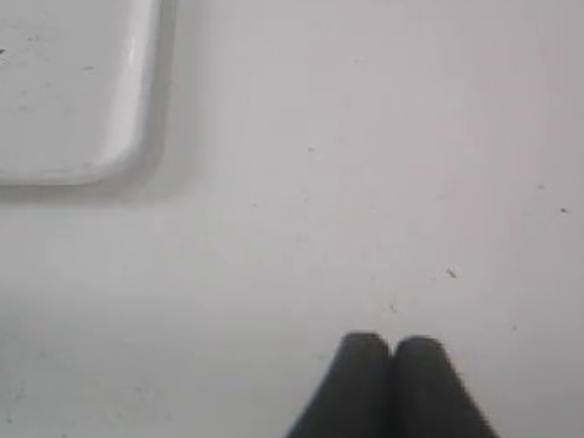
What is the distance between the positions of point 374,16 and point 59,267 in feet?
0.942

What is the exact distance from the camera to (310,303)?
14.30 inches

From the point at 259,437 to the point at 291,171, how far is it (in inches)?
6.04

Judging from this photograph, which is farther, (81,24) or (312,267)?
(81,24)

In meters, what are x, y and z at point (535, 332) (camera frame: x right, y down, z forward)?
(0.100, 0.047, 0.358)

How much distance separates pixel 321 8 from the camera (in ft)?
1.866

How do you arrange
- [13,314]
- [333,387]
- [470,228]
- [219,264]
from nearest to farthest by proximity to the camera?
[333,387], [13,314], [219,264], [470,228]

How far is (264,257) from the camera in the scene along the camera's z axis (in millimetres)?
383

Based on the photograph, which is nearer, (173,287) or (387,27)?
(173,287)

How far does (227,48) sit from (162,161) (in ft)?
0.382

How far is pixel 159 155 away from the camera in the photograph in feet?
1.423

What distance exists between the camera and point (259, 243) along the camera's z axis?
39.0 centimetres

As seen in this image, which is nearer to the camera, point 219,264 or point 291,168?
point 219,264

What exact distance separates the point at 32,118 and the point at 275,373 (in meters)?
0.196

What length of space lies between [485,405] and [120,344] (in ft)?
0.454

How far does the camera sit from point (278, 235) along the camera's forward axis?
39.4 cm

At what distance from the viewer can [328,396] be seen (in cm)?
9.7

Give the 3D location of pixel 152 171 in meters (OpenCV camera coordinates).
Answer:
(-0.065, -0.023, 0.424)

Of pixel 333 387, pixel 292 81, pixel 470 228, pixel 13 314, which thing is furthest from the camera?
pixel 292 81

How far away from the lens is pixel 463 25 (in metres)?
0.565

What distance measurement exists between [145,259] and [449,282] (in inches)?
5.09

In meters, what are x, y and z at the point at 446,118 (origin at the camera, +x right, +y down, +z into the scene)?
(0.085, -0.056, 0.478)

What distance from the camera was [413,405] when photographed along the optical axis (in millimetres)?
96
